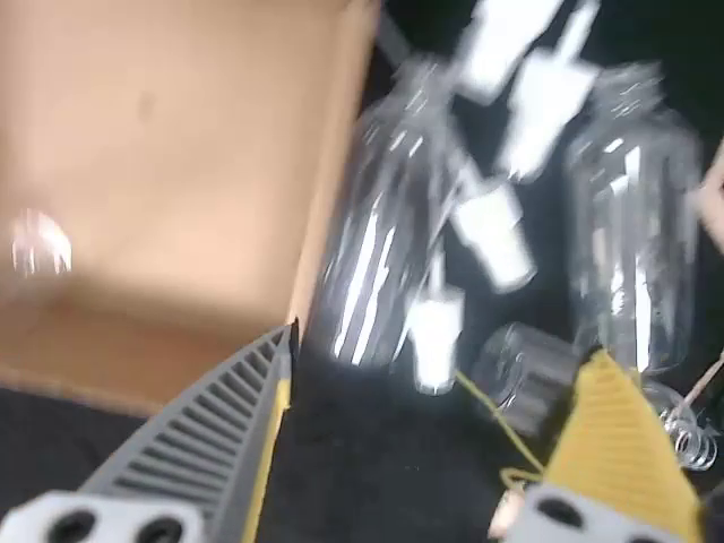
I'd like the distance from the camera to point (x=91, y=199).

22 centimetres.

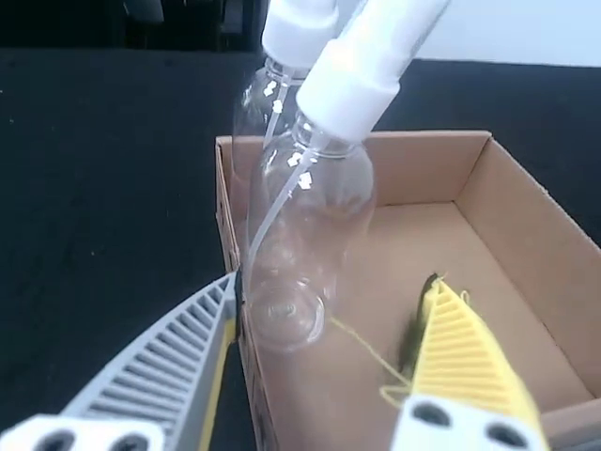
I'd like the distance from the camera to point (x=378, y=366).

20 centimetres.

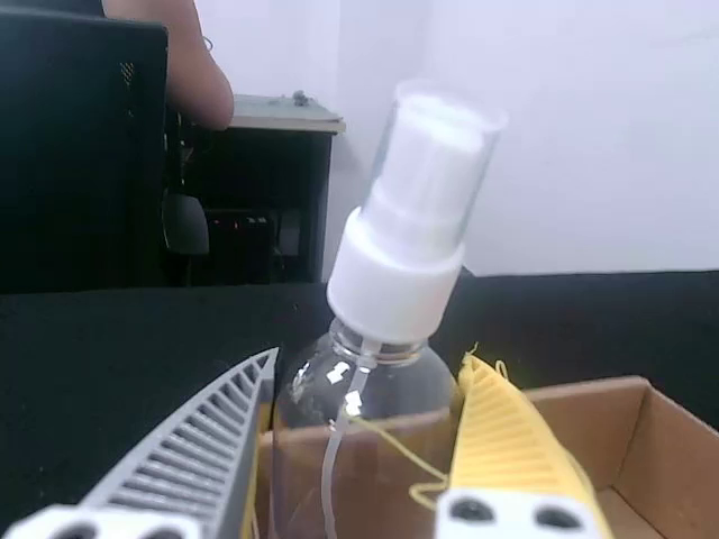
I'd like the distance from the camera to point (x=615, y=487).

23 centimetres.

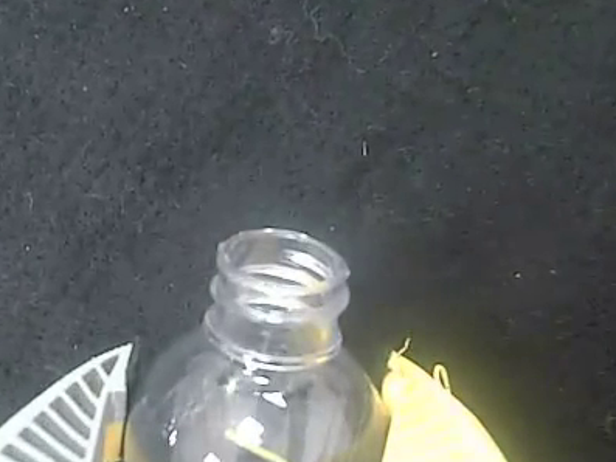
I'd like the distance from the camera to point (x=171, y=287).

17 centimetres.

